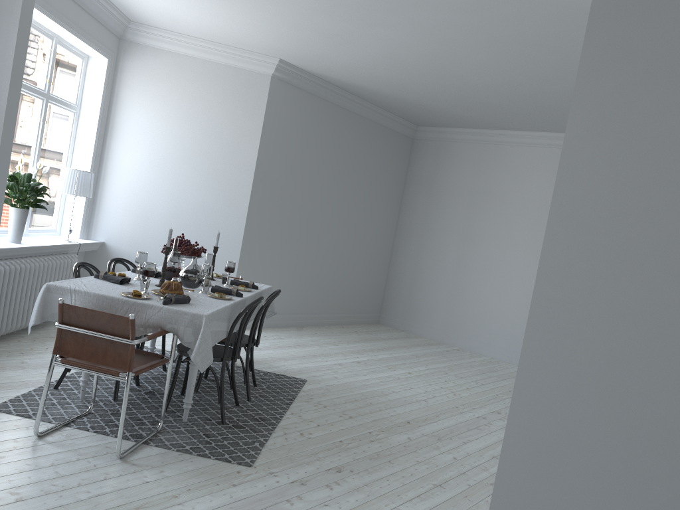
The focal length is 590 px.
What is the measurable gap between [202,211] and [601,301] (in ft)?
19.5

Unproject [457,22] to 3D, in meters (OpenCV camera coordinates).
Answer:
(0.98, -1.92, 4.88)

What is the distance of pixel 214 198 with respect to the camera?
23.4ft

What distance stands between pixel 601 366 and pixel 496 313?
7.23 metres

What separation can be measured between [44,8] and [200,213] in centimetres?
272

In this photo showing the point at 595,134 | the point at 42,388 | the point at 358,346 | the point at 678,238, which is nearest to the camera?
the point at 678,238

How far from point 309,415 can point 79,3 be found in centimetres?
445

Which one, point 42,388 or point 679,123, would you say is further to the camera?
point 42,388

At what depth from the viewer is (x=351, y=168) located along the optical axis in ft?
28.5

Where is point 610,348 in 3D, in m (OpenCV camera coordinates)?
(0.78, 0.27, 1.70)

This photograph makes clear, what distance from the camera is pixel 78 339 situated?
3.35m

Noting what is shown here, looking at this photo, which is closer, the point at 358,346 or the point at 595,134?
the point at 595,134

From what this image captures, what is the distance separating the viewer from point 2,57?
4254 millimetres

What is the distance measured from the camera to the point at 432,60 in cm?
602

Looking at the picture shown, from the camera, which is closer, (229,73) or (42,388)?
(42,388)

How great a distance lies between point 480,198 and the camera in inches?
356

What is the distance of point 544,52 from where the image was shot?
17.0 feet

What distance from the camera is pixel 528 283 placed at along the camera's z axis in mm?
8486

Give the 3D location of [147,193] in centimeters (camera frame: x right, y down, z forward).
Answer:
(-227, -72, 694)

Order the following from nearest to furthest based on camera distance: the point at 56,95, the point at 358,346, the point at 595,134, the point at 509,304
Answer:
the point at 595,134 < the point at 56,95 < the point at 358,346 < the point at 509,304

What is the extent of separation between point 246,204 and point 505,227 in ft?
12.9

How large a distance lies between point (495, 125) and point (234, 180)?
3904 millimetres

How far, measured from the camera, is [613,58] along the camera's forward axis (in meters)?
1.75
